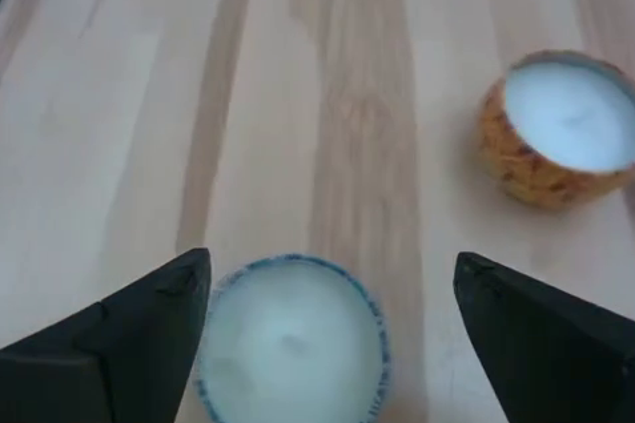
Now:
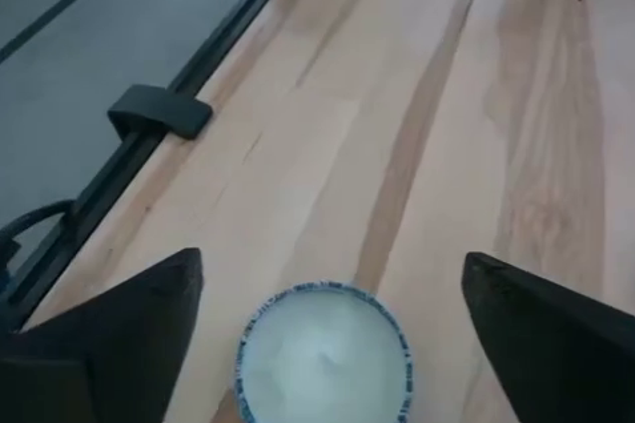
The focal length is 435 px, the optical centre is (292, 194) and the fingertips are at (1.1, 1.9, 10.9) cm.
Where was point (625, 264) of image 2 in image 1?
[434, 133]
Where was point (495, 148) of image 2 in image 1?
[307, 51]
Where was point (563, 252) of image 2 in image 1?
[381, 140]
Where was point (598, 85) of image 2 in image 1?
out of view
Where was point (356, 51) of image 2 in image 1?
out of view
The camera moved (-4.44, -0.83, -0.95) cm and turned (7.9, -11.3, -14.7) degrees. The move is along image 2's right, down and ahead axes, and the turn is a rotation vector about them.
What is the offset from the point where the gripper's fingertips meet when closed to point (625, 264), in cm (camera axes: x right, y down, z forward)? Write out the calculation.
Same point in image 1: (434, 133)
Lens distortion: small
Without the rotation = (434, 133) rotated by (-7.9, 11.3, 14.7) degrees = (540, 243)
Shift in x = 540 - 625 = -85 px
Pixels from centre = 540 - 292 = 248 px
Depth = (focal length · move right - pixels from centre · move ahead) / shift = (435 · (-4.44) - 248 · (-0.95)) / (-85) = (-1931.4 - (-235.6)) / (-85) = -1695.8 / (-85) = 20.0 cm
Right of the camera ≈ 15.5 cm
Down from the camera ≈ 3.2 cm
Offset = (right, down, depth) - fingertips = (15.5, 3.2, 20.0) - (1.1, 1.9, 10.9) = (14.4, 1.3, 9.1) cm
Between the fingers? no
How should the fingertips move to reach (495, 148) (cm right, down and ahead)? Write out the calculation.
Same point in image 1: (307, 51)
Lens distortion: small
Without the rotation = (307, 51) rotated by (-7.9, 11.3, 14.7) degrees = (420, 130)
Shift in x = 420 - 495 = -75 px
Pixels from centre = 420 - 292 = 128 px
Depth = (focal length · move right - pixels from centre · move ahead) / shift = (435 · (-4.44) - 128 · (-0.95)) / (-75) = (-1931.4 - (-121.6)) / (-75) = -1809.8 / (-75) = 24.1 cm
Right of the camera ≈ 11.4 cm
Down from the camera ≈ -2.6 cm
Offset = (right, down, depth) - fingertips = (11.4, -2.6, 24.1) - (1.1, 1.9, 10.9) = (10.3, -4.5, 13.2) cm
Between the fingers? no
